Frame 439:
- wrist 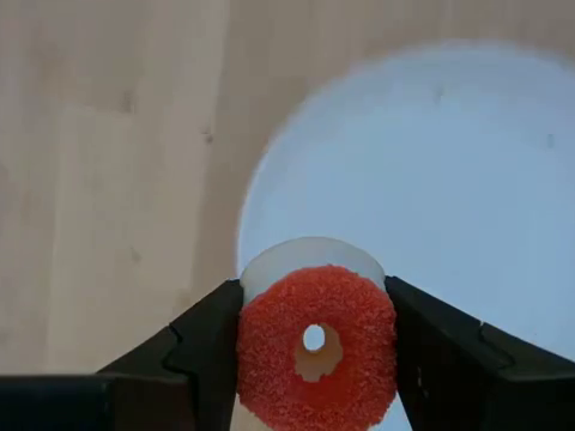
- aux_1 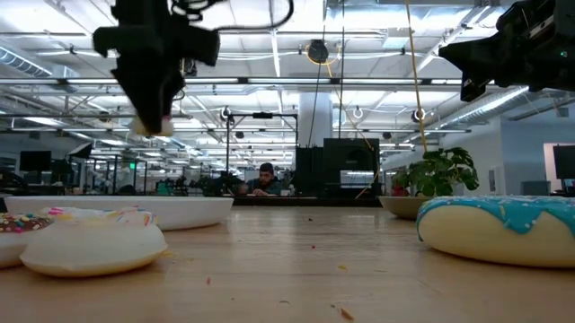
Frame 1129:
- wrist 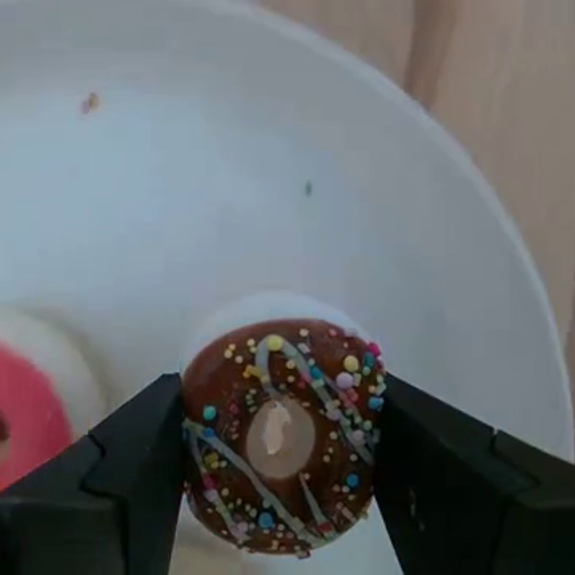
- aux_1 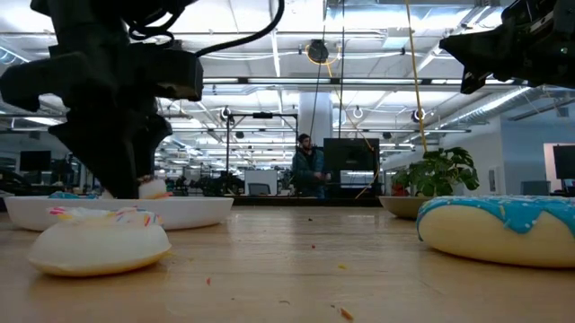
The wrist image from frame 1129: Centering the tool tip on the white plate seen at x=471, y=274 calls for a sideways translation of 2 inches to the right.
